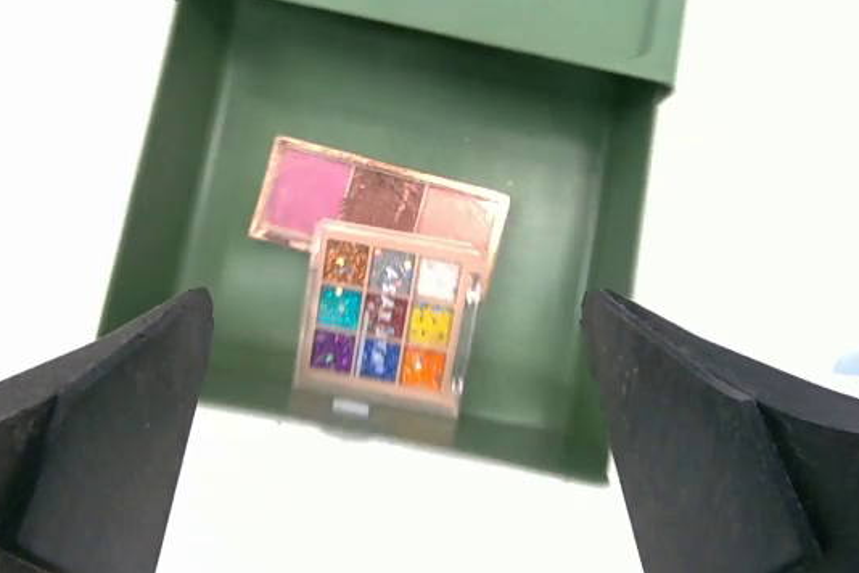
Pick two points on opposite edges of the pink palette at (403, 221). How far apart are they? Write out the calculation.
Physical size ≈ 10.5 cm
Edge pixels: (262, 185), (497, 245)
Size in pixels = √((497 − 262)² + (245 − 185)²) = 243 px
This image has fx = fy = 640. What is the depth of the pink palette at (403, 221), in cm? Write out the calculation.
Distance = focal length × physical size ÷ size in pixels = 640 × 10.5 ÷ 243 = 27.7 cm
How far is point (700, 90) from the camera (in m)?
0.45
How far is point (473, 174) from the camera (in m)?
0.28
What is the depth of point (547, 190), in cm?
27.8
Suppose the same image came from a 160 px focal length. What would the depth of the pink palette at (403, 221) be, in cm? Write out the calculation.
Distance = focal length × physical size ÷ size in pixels = 160 × 10.5 ÷ 243 = 6.9 cm
